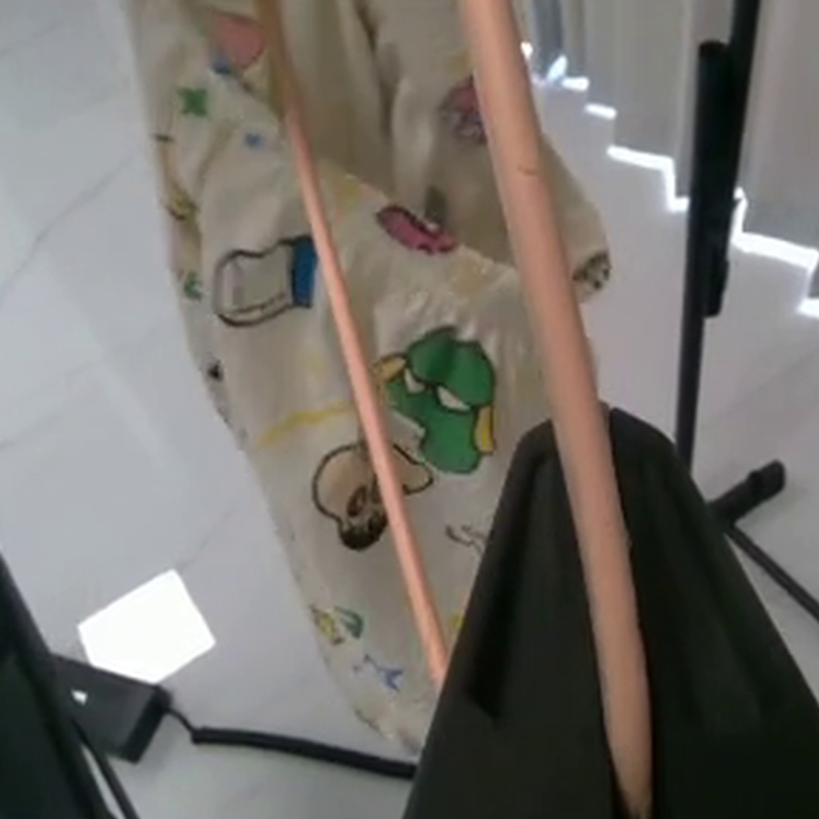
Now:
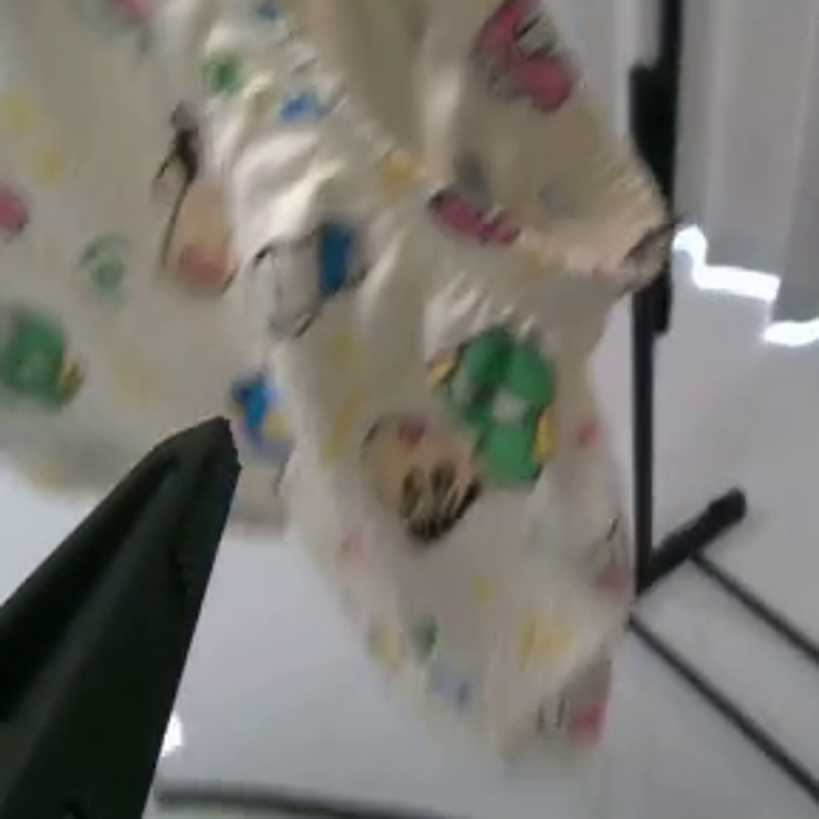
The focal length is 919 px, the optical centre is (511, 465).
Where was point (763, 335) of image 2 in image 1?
[800, 308]
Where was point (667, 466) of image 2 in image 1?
[708, 434]
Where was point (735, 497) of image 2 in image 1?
[774, 469]
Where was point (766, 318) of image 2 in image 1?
[805, 290]
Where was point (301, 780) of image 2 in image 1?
[328, 729]
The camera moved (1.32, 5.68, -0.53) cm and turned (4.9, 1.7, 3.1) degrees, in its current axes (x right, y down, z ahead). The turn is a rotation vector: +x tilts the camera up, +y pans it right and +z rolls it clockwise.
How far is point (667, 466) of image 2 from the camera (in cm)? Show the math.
Match in image 1: (708, 434)
Lens distortion: small
With the camera's turn undone = (708, 434) rotated by (-4.9, -1.7, -3.1) degrees = (680, 503)
Parallax in y = 503 - 466 = 37 px
Pixels from centre = 503 - 465 = 38 px
Depth = (focal length · move down - pixels from centre · move ahead) / parallax = (919 · 5.68 - 38 · (-0.53)) / 37 = (5219.92 - (-20.14)) / 37 = 5240.06 / 37 = 141.6 cm
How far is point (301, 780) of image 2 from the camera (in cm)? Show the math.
Match in image 1: (328, 729)
Lens distortion: small
With the camera's turn undone = (328, 729) rotated by (-4.9, -1.7, -3.1) degrees = (311, 829)
Parallax in y = 829 - 780 = 49 px
Pixels from centre = 829 - 465 = 364 px
Depth = (focal length · move down - pixels from centre · move ahead) / parallax = (919 · 5.68 - 364 · (-0.53)) / 49 = (5219.92 - (-192.92)) / 49 = 5412.84 / 49 = 110.5 cm
